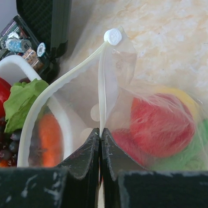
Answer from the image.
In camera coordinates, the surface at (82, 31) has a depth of 546 mm.
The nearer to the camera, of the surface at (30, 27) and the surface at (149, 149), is the surface at (149, 149).
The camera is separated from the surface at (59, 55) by 494 mm.
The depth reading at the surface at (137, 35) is 443 mm.
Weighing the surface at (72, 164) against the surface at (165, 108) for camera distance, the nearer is the surface at (72, 164).
